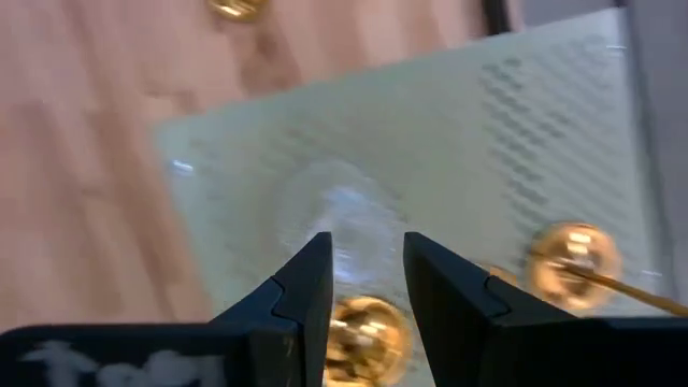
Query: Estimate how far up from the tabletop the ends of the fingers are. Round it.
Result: 11 in
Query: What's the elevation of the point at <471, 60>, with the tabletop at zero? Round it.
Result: 6 in
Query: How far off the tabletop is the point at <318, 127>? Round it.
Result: 6 in
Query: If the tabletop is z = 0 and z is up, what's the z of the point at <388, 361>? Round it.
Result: 6 in
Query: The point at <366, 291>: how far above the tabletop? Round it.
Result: 6 in
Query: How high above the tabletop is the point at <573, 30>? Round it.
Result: 6 in
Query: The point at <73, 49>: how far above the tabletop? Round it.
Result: 0 in
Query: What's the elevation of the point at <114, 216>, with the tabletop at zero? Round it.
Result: 0 in
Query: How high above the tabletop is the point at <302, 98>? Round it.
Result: 6 in
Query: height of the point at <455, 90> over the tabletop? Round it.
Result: 6 in
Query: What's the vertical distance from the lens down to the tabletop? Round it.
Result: 15 in
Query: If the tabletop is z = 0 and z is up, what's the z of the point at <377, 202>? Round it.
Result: 6 in
